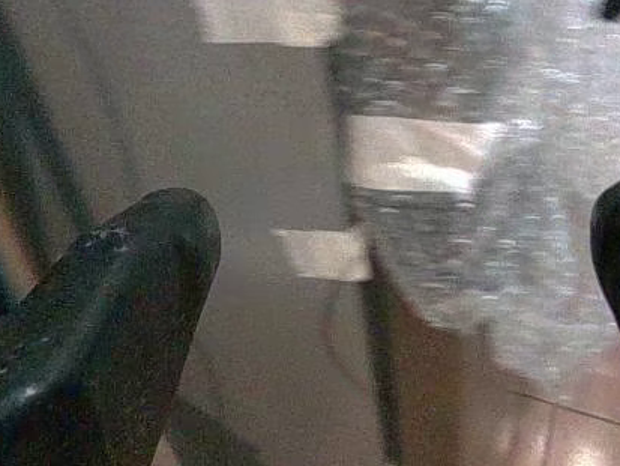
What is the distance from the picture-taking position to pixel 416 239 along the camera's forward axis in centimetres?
27.2

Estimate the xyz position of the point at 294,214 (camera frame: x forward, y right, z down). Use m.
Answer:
(0.315, -0.008, -0.010)

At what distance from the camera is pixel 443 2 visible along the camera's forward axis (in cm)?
19.7

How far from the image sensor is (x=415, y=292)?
0.290 metres

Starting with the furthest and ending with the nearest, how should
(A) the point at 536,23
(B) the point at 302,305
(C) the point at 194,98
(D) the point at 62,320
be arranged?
(B) the point at 302,305, (C) the point at 194,98, (A) the point at 536,23, (D) the point at 62,320

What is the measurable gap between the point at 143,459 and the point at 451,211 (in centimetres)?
19.1

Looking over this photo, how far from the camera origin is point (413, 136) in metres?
0.242

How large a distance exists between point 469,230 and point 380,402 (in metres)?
0.201

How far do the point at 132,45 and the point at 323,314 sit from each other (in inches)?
7.17

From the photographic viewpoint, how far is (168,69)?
29.1 cm

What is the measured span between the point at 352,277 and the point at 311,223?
0.039m

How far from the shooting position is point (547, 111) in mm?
221

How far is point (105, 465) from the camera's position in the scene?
2.67 inches

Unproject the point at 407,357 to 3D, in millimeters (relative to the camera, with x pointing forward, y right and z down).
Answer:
(360, 57, 72)

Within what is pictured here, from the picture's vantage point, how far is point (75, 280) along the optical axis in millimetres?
70

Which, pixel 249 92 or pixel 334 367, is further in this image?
pixel 334 367

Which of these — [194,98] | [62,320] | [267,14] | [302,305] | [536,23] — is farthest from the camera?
[302,305]

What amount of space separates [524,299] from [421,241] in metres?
0.061

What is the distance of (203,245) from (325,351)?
31.4cm

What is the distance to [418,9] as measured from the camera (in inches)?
8.05

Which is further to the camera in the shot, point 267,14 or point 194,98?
point 194,98

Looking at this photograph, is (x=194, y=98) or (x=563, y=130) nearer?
(x=563, y=130)

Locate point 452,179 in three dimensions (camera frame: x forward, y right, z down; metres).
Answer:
(0.240, 0.057, -0.021)
